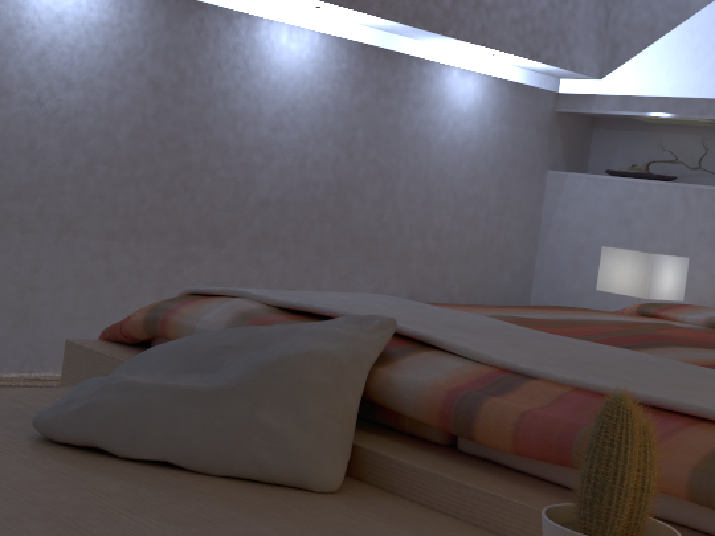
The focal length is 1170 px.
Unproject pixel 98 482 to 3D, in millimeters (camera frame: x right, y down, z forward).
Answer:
(-353, 292, 1613)

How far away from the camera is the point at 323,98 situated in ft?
14.3

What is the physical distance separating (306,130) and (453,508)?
2.79 metres

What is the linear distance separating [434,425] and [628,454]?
2.18ft

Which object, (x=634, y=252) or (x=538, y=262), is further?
(x=538, y=262)

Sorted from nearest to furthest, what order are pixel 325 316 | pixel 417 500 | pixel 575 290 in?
pixel 417 500 → pixel 325 316 → pixel 575 290

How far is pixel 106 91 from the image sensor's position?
3.72 metres

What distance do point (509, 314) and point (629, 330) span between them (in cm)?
37

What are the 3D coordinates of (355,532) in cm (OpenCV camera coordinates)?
(0, 34, 154)

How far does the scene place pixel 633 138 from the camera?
537cm

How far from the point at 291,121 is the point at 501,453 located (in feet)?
8.70

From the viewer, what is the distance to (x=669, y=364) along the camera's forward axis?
213 centimetres

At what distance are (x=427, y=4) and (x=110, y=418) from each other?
9.58 ft

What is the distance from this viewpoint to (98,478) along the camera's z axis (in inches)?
64.3

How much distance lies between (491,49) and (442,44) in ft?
0.65

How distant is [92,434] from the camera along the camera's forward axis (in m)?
1.75

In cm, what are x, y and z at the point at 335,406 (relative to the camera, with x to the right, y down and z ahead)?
(-3, 21, 178)

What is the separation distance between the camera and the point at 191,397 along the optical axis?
177cm

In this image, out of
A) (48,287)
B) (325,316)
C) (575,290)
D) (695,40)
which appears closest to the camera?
(325,316)

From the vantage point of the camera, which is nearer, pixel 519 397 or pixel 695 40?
pixel 519 397

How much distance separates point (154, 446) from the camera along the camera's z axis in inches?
68.2

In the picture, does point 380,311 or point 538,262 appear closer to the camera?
point 380,311

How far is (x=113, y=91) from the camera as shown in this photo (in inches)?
147
